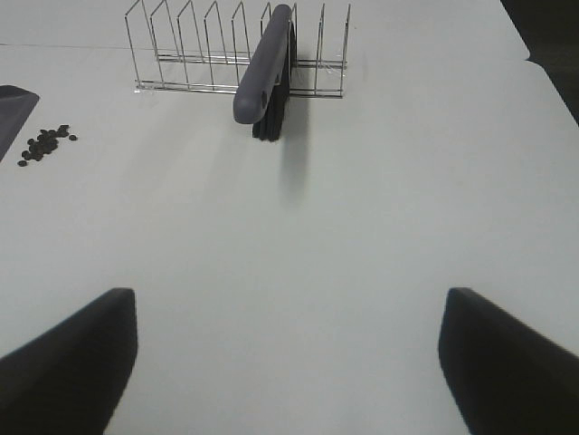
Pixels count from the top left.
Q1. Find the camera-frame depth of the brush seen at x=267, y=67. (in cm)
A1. 46.3 centimeters

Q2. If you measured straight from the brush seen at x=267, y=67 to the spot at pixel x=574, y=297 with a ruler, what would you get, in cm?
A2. 35.9 centimeters

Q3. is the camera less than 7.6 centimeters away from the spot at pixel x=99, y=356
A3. no

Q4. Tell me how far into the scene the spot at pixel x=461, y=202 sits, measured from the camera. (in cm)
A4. 49.0 centimeters

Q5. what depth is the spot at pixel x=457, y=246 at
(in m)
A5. 0.448 meters

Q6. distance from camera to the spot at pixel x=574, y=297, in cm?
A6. 40.9 centimeters

